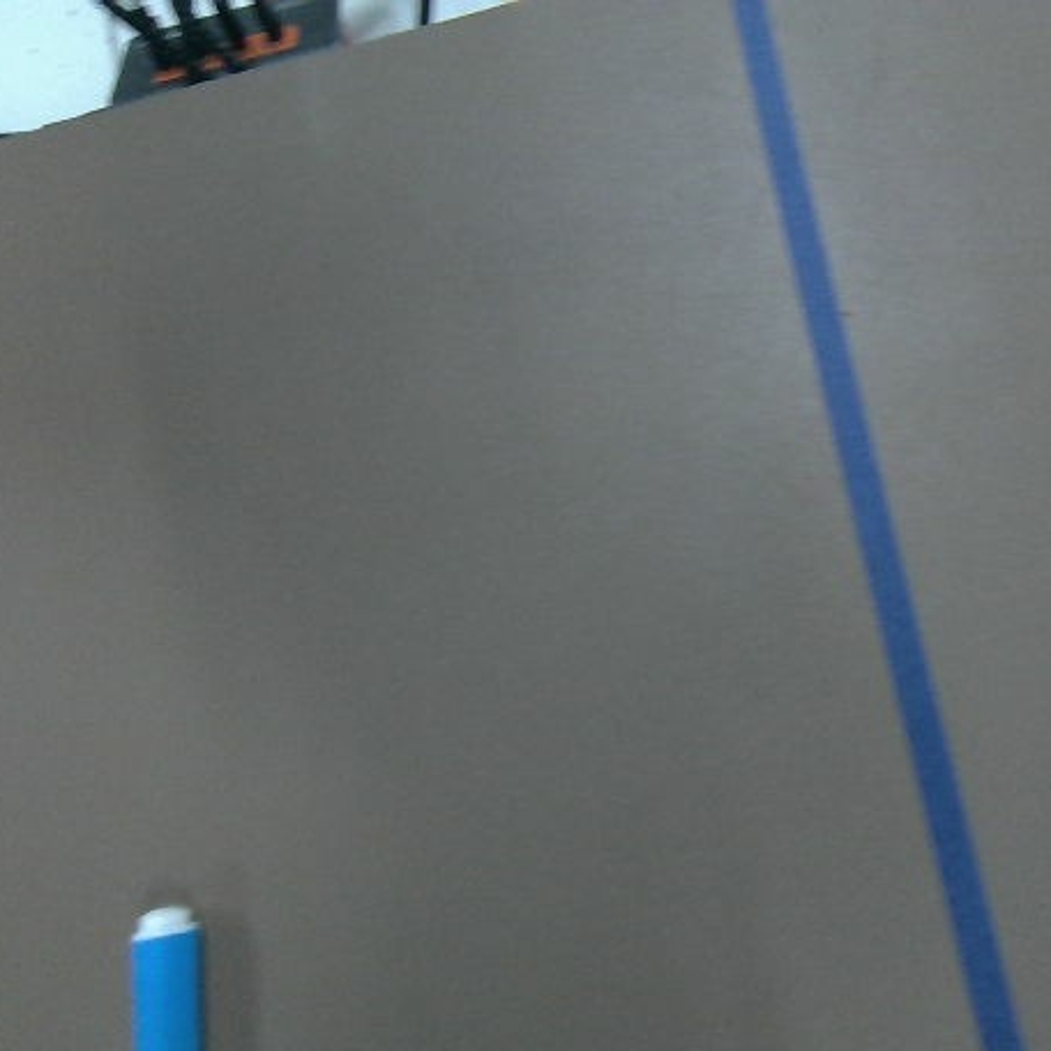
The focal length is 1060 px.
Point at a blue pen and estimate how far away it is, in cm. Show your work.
Location: (169, 939)
Endpoints: (135, 1006), (201, 1005)
Size in pixels = √((201 - 135)² + (1006 - 1005)²) = 66 px
True size ≈ 1.7 cm
Distance from the camera = focal length × true size / size in pixels = 1060 × 1.7 / 66 = 27.3 cm
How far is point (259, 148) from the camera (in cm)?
33.1
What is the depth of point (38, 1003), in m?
0.280
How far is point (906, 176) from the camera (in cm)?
31.5
